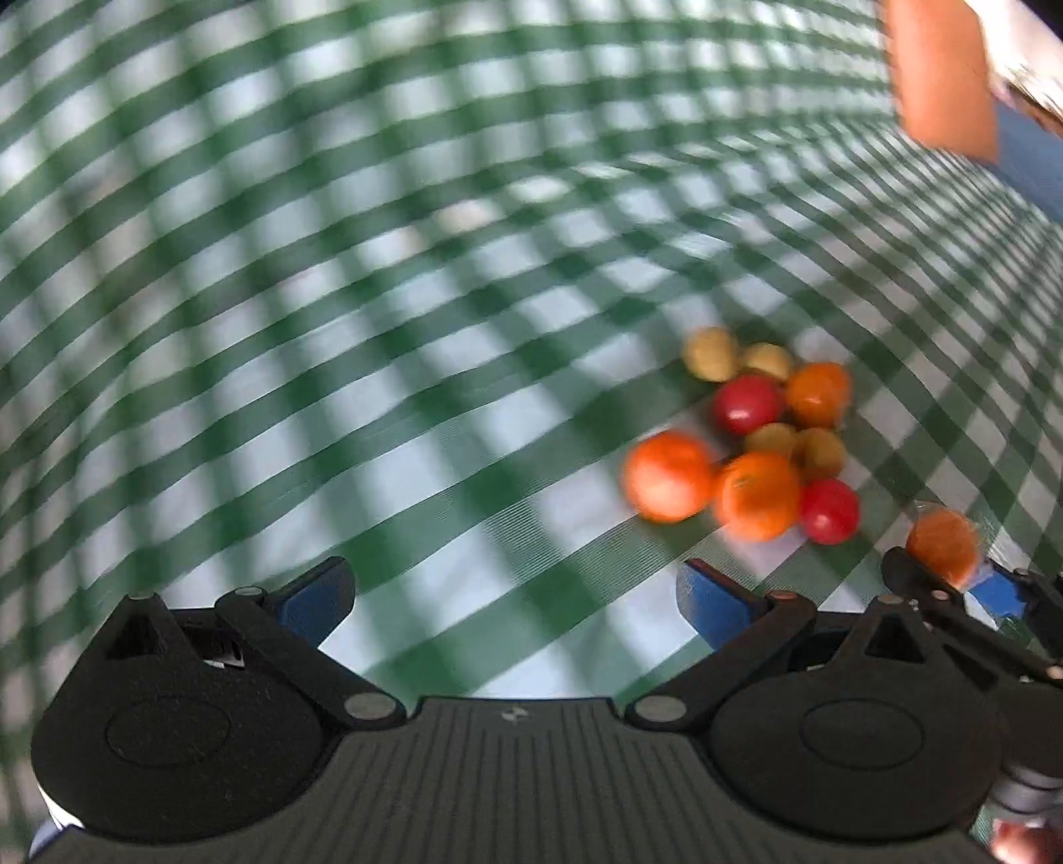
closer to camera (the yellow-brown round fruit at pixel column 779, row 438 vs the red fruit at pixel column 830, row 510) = red fruit
